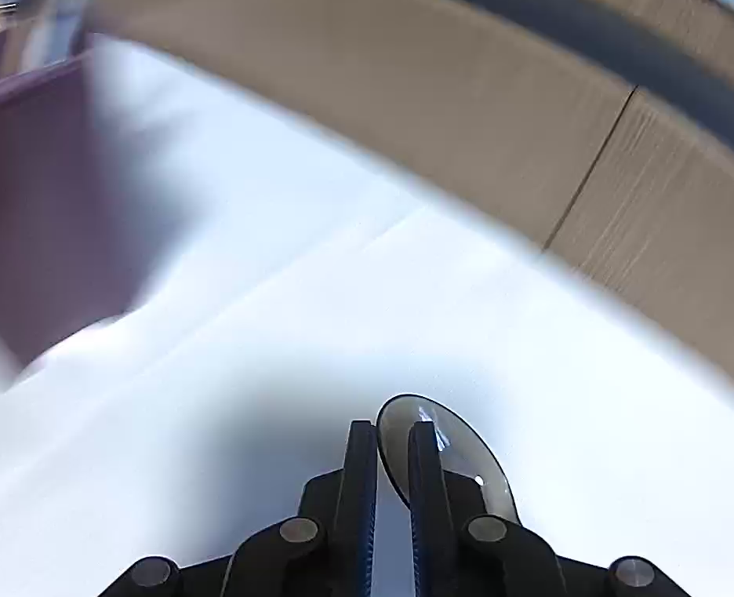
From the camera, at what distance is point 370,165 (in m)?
0.252

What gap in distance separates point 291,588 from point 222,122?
0.250m

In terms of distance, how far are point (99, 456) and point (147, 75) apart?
26.1 cm

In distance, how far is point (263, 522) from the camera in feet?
0.443

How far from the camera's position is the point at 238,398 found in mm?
159

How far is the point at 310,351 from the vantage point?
6.94 inches

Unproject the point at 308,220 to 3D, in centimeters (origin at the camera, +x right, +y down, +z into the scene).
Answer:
(-2.7, -3.5, 21.8)

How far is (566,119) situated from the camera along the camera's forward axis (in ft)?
0.571

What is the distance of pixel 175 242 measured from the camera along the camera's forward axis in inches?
7.79

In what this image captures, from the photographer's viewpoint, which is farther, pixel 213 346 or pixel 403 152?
pixel 403 152

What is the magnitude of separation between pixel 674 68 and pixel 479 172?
0.103 metres

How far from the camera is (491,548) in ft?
0.257

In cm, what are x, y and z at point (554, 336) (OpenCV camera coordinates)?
(8.0, 1.6, 19.7)

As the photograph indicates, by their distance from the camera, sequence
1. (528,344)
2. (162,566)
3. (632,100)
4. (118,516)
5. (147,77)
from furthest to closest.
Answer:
(147,77) → (528,344) → (632,100) → (118,516) → (162,566)

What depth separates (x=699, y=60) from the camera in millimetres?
123

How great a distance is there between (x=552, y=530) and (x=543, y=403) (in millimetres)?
51

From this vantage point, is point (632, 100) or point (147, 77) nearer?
point (632, 100)

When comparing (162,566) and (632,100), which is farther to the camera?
(632,100)

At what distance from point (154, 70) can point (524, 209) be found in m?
0.264

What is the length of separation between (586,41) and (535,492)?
16.9cm

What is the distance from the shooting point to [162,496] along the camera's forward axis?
0.134 m

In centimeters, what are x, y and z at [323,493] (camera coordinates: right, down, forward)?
(-1.0, 4.3, 10.0)

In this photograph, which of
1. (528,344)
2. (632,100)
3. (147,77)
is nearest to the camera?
(632,100)
